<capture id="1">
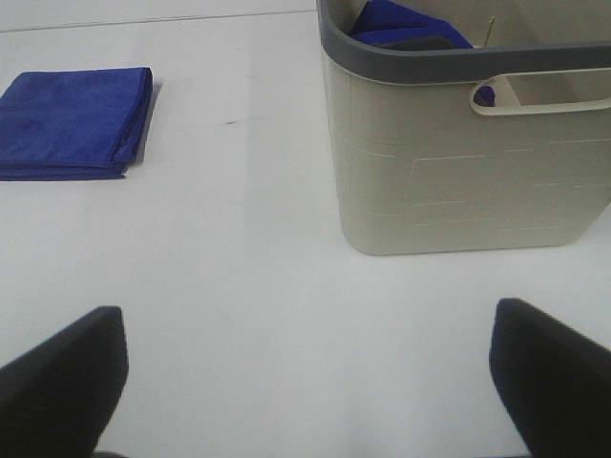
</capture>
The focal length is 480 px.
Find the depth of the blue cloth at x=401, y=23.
58.3 cm

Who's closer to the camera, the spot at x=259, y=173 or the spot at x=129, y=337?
The spot at x=129, y=337

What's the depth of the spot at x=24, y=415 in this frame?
7.9 cm

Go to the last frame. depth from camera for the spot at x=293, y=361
36.8 cm

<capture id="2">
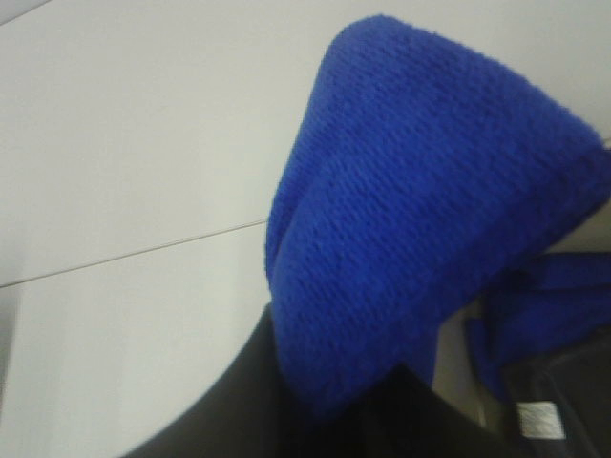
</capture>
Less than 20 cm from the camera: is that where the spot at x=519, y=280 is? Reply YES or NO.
NO

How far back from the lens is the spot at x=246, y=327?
56.2 cm

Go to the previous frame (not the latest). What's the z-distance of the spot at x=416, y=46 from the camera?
53.8 cm

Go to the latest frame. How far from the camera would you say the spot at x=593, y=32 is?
50.8 cm

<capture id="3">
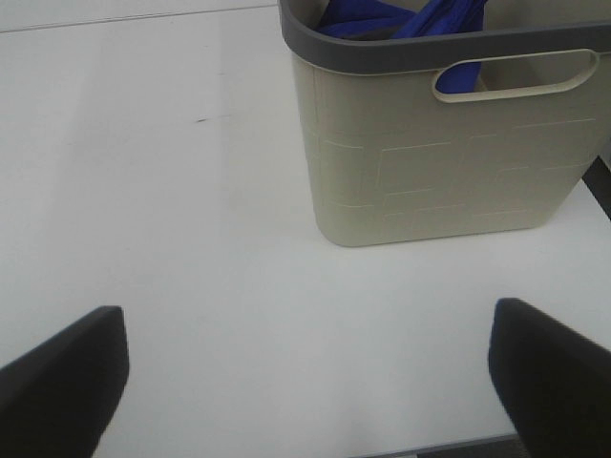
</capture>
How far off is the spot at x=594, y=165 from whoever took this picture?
47.6 cm

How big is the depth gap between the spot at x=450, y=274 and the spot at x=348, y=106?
12.3 cm

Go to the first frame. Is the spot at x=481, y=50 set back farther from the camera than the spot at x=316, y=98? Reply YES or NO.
NO

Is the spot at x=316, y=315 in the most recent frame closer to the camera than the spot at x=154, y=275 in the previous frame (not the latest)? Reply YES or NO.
YES

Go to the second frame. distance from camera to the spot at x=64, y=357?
66.6 cm

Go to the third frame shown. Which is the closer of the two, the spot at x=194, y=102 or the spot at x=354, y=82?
The spot at x=354, y=82

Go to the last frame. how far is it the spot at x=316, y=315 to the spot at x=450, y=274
12.0 cm

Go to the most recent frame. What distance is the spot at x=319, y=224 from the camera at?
42.8 cm

